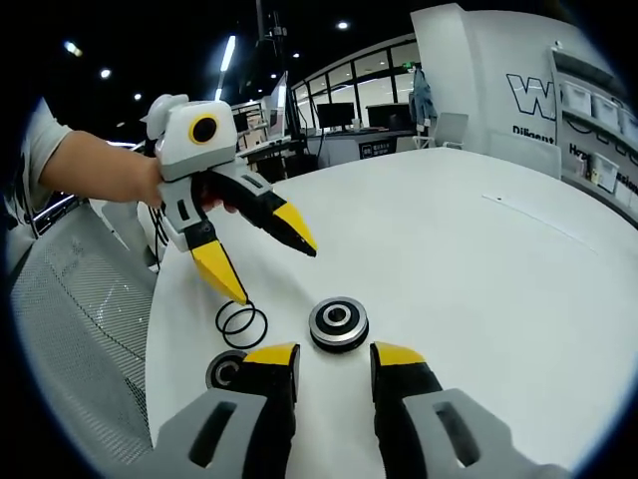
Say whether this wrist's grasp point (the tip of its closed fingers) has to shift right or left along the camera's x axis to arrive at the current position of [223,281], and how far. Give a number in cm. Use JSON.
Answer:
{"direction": "left", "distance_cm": 6.8}

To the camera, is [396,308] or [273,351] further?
[396,308]

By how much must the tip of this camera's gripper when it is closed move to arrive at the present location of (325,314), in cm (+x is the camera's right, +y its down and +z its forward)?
(-0.6, -1.3, 1.9)

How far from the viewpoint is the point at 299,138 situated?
0.681 metres

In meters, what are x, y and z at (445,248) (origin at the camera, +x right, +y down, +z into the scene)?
(0.134, 0.004, 0.217)

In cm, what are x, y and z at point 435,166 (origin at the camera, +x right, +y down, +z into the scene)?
(31.7, -23.6, 54.0)

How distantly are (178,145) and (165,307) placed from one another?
0.191m

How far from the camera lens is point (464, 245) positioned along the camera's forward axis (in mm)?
214

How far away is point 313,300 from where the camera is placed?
185mm

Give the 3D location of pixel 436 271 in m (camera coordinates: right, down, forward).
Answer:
(0.107, 0.026, 0.190)

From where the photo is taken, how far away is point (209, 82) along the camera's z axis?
2.653 m

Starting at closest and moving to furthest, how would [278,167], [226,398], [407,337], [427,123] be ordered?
[226,398] → [407,337] → [427,123] → [278,167]

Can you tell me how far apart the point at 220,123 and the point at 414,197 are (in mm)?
328

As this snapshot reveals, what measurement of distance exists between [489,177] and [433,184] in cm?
22.2

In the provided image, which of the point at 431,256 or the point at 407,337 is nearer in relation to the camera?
the point at 407,337

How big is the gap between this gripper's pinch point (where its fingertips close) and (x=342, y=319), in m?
0.019

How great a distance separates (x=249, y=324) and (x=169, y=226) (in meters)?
0.107

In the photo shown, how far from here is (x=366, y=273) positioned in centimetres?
20.6

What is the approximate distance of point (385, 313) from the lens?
160mm

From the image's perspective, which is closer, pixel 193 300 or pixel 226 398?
pixel 226 398

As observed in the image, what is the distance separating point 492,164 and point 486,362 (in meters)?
0.789

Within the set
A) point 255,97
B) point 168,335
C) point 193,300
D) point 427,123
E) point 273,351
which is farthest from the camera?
point 255,97

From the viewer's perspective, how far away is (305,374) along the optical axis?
12.5cm

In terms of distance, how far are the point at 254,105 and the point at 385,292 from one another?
551.6cm

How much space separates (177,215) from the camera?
0.428ft

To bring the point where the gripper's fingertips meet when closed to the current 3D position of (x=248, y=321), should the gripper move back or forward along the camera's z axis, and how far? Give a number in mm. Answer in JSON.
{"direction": "forward", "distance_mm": 46}

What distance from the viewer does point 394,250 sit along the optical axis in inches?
9.08
